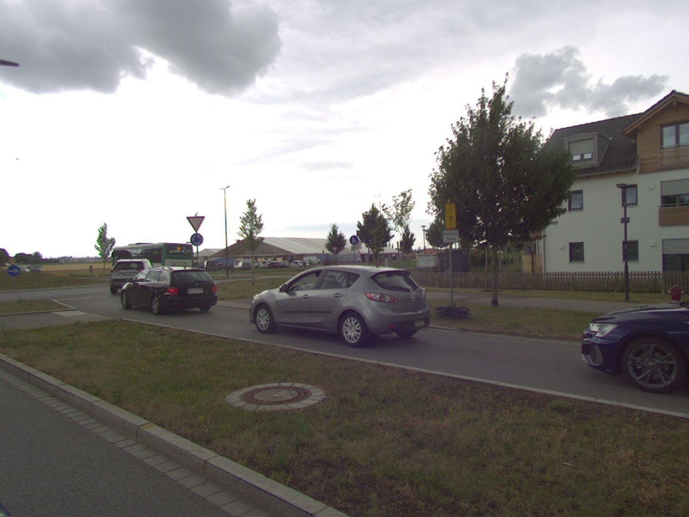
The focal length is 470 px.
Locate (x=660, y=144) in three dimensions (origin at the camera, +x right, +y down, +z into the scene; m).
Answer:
(16.12, -5.65, 23.79)

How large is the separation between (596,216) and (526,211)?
15.1m

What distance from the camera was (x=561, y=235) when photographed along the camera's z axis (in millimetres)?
27160

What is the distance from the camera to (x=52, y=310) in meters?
16.2

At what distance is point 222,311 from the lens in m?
15.9

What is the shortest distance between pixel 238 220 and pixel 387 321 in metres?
23.9

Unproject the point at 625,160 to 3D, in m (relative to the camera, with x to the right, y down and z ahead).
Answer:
(15.00, -5.06, 24.89)

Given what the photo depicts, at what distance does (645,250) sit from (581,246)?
3178 mm

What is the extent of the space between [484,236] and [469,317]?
140 inches

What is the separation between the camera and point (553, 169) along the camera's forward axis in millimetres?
14070

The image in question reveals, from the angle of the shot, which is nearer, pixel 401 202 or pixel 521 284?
pixel 521 284

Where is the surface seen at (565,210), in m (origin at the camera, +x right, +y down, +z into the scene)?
(6.94, -1.46, 14.67)

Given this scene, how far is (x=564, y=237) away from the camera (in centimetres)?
2704

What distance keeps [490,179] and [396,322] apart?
6.85 m

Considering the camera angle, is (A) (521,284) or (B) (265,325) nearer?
(B) (265,325)

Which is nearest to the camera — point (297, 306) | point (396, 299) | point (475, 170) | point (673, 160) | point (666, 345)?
point (666, 345)

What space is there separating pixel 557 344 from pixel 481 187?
6340 mm

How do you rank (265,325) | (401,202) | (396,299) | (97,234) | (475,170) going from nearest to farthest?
(396,299), (265,325), (475,170), (401,202), (97,234)

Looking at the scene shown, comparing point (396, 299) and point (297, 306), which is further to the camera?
point (297, 306)

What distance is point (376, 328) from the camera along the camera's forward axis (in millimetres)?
8000

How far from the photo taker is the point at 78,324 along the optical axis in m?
11.9

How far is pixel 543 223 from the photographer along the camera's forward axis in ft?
46.2

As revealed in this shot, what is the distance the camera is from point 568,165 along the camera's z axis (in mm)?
13350
